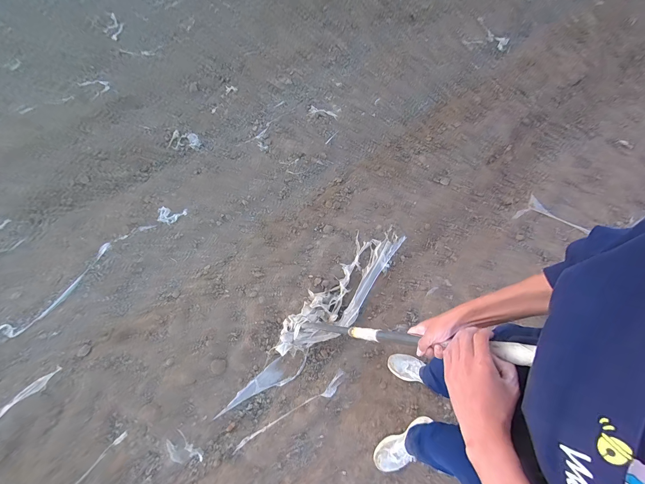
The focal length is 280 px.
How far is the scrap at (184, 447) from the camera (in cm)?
120.8
